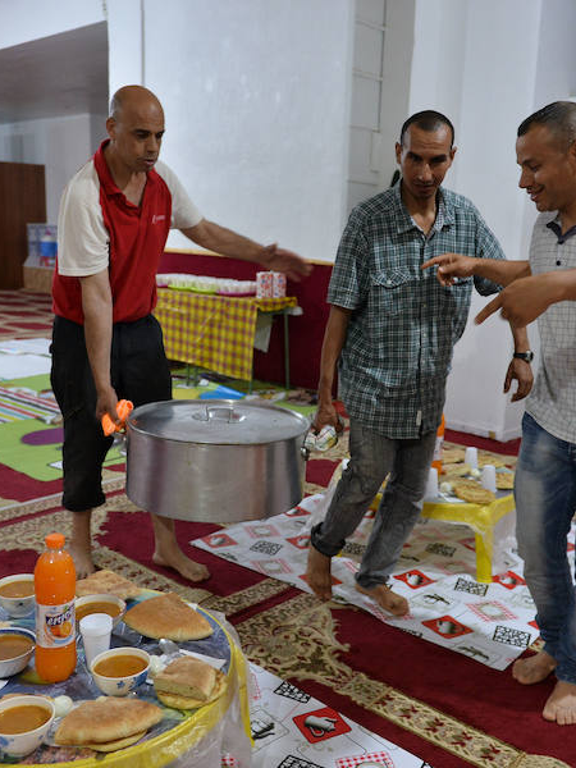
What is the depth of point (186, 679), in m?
1.262
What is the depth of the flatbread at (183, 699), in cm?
124.6
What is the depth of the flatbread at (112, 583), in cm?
163.6
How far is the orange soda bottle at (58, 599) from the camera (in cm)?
130.9
